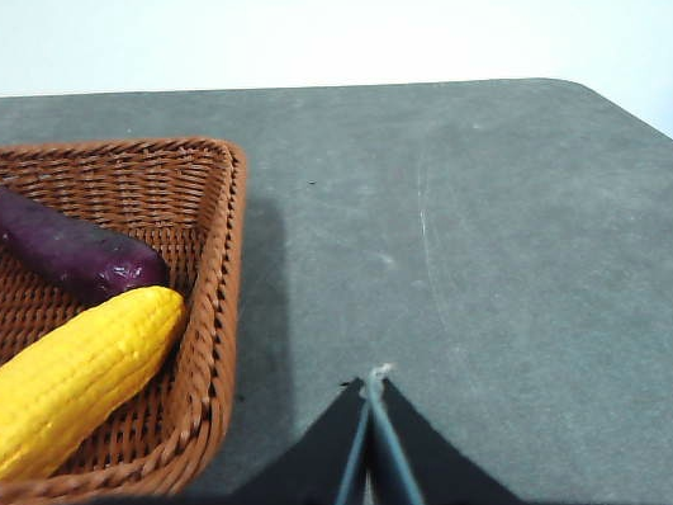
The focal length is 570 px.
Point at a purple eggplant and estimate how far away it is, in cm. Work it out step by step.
Position in the image: (69, 248)
Edge pixels: (54, 283), (80, 220)
Size in the image = √((80 − 54)² + (283 − 220)²) = 68 px
True size ≈ 3.8 cm
Depth = focal length × true size / size in the image = 570 × 3.8 / 68 = 31.9 cm
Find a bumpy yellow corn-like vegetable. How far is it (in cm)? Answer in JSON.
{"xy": [56, 381], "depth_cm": 21.9}
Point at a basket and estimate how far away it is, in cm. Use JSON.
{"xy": [211, 293], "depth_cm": 25.0}
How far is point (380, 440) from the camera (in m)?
0.108
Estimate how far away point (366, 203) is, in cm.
45.8
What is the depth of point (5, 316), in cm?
31.2
